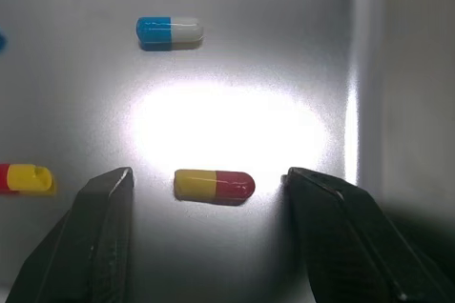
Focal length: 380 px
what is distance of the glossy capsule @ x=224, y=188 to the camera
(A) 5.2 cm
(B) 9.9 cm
B
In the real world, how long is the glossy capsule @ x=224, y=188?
2.1 cm
